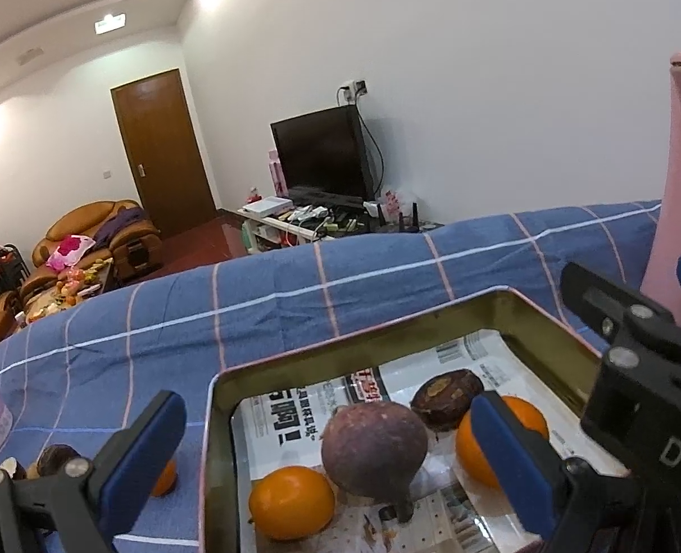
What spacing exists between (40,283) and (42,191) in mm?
1368

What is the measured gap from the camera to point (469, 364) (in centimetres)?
21.5

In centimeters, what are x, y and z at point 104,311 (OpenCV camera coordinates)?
(-22.6, 3.1, 27.4)

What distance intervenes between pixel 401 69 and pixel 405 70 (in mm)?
22

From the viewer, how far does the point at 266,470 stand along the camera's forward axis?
0.170 meters

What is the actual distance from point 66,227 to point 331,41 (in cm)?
320.3

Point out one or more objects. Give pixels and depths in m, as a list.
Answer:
- metal tin (535,314): 0.185 m
- purple round fruit (373,449): 0.129 m
- dark brown fruit (446,398): 0.163 m

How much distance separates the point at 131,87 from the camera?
311.1 centimetres

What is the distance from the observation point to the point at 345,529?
13.2cm

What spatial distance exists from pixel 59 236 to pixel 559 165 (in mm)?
4051

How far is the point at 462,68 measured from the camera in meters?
0.992

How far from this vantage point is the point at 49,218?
286.8 centimetres

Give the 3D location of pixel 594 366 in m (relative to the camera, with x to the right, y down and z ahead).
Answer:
(0.131, 0.044, 0.137)

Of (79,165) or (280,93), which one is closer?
(280,93)

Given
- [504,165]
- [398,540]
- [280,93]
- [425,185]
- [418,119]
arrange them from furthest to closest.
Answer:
1. [280,93]
2. [425,185]
3. [418,119]
4. [504,165]
5. [398,540]

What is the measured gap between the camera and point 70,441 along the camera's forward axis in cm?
19.3

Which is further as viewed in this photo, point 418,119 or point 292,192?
point 292,192

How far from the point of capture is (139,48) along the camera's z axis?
9.802 feet
